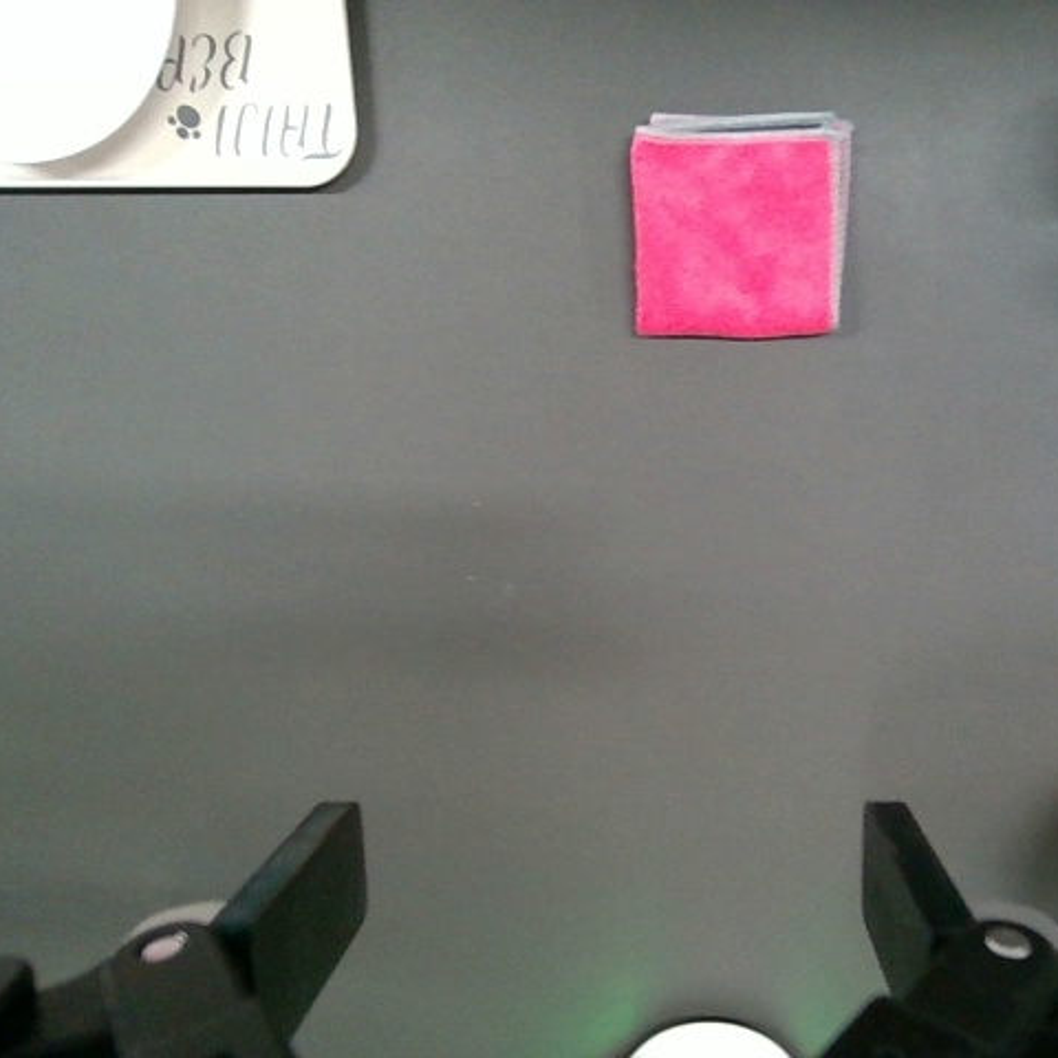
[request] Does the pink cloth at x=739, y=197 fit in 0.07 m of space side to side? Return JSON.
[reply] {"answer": false}
